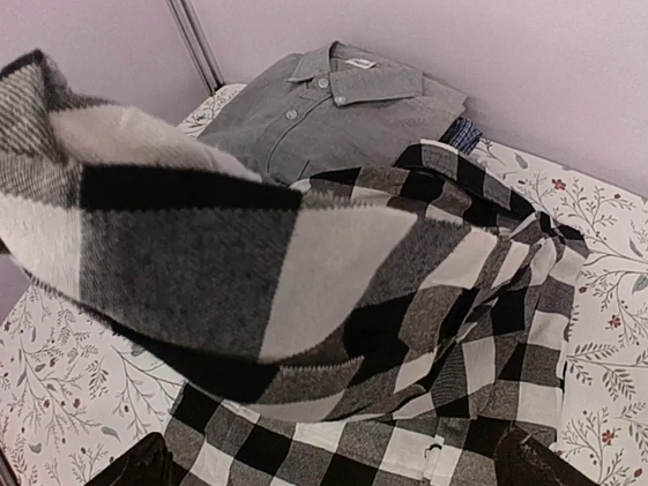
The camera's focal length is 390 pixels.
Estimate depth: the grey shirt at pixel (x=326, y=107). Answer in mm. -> 401 mm
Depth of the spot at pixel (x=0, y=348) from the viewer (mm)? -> 444 mm
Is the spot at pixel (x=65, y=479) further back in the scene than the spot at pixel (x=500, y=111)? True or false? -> false
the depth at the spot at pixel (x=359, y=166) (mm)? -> 356 mm
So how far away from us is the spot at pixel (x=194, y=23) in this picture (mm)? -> 626 mm
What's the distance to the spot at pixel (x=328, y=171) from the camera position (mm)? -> 352 mm
